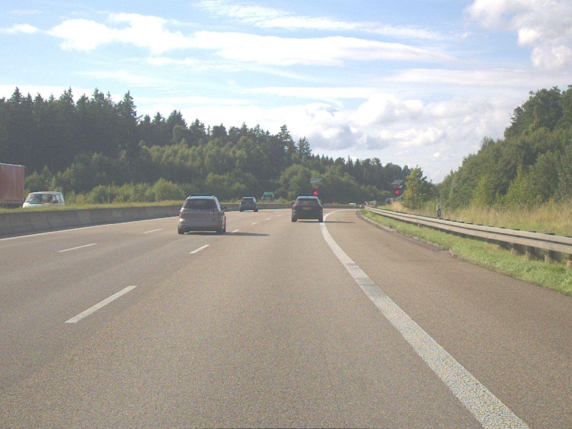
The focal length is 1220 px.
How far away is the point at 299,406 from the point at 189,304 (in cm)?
833

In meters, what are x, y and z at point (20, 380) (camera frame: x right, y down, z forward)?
(-2.15, 1.34, 9.94)

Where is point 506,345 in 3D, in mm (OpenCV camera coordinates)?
(2242, 1325, 12469)

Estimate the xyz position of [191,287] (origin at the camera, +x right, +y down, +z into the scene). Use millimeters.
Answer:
(-1531, 1177, 19916)

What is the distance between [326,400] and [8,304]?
27.9 feet

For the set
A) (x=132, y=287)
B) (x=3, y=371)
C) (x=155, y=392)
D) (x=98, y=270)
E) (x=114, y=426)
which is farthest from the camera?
(x=98, y=270)

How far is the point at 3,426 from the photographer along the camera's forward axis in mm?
7933

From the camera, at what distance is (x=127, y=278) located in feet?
71.9

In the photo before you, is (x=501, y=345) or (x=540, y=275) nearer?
(x=501, y=345)

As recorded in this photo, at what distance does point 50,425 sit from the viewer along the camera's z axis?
7.91m

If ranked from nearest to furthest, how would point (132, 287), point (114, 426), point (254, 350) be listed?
point (114, 426)
point (254, 350)
point (132, 287)

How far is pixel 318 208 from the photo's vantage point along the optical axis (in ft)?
244

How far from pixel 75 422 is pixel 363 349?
447 cm

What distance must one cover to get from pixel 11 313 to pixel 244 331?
3.54 m

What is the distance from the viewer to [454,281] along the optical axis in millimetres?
21623

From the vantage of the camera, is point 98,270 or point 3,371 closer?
point 3,371

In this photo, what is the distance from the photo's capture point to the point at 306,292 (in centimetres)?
1903

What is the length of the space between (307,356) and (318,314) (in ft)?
13.4

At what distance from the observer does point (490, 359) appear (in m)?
11.3

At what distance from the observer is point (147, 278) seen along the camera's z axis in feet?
71.9

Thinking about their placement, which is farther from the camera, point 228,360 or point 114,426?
point 228,360

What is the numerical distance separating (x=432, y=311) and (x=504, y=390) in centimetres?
645

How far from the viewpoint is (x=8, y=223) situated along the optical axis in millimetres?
45947
